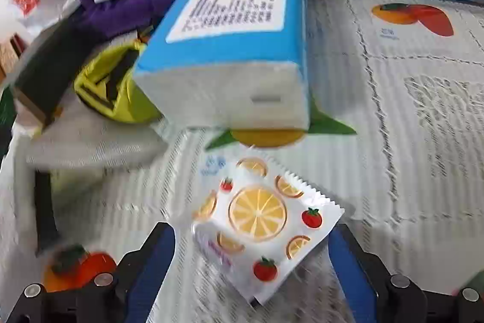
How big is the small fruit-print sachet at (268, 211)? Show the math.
Actual span ≈ 6.2 cm
Edges: (224, 274), (294, 175)
Span in the image = √((294 − 224)² + (274 − 175)²) = 121 px
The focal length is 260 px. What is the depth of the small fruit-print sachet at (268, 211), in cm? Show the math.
Distance from the camera = focal length × actual span / span in the image = 260 × 6.2 / 121 = 13.3 cm
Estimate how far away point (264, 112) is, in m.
0.14
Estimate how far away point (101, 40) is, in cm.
27.0
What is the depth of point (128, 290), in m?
0.07
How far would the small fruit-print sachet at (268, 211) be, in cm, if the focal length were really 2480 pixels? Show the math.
Distance from the camera = focal length × actual span / span in the image = 2480 × 6.2 / 121 = 127.1 cm
